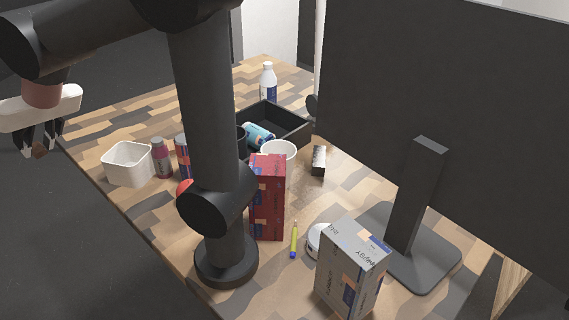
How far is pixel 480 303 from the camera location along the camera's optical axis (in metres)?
1.59

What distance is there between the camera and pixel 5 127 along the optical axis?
0.65m

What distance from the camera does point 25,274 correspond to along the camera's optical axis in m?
1.67

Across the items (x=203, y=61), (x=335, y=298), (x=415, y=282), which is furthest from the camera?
(x=415, y=282)

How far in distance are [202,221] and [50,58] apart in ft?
1.12

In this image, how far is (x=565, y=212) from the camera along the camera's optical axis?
48.2 centimetres

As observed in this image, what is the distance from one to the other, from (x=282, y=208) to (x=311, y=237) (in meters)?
0.09

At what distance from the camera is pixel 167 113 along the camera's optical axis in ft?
3.93

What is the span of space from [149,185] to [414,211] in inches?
25.44

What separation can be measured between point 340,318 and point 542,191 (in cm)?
39.1

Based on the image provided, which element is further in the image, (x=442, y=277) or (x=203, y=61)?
(x=442, y=277)

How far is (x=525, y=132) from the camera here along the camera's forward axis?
0.48 m

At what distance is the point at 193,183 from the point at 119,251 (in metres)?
1.46

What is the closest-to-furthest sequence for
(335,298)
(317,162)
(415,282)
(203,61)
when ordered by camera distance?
(203,61)
(335,298)
(415,282)
(317,162)

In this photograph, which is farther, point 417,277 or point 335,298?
point 417,277

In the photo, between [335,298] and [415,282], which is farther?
[415,282]

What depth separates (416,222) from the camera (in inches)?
26.59

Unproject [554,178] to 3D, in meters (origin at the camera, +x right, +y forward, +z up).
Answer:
(0.373, 0.477, -0.025)

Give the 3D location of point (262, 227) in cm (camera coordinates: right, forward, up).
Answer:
(-4.8, 75.0, -14.5)

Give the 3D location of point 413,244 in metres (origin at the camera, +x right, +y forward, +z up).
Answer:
(0.283, 0.763, -0.186)

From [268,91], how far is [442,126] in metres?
0.67

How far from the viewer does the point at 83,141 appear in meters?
1.06

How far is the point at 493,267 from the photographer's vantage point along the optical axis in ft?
5.75
